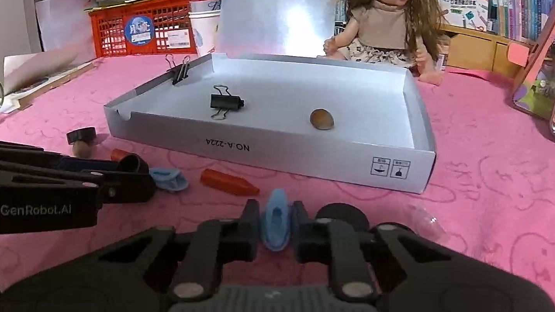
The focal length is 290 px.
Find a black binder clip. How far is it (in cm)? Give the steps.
Position in the image: (226, 103)
Opposite edges: (210, 101), (244, 104)
Size in pixels = sqrt((244 - 210)^2 + (104 - 101)^2) = 34 px
Real size: about 3.8 cm
Depth = focal length * real size / size in pixels = 290 * 3.8 / 34 = 32.4 cm
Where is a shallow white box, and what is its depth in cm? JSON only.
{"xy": [386, 157], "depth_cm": 18.4}
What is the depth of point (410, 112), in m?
0.288
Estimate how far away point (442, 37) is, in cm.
43.8
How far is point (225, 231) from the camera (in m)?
0.092
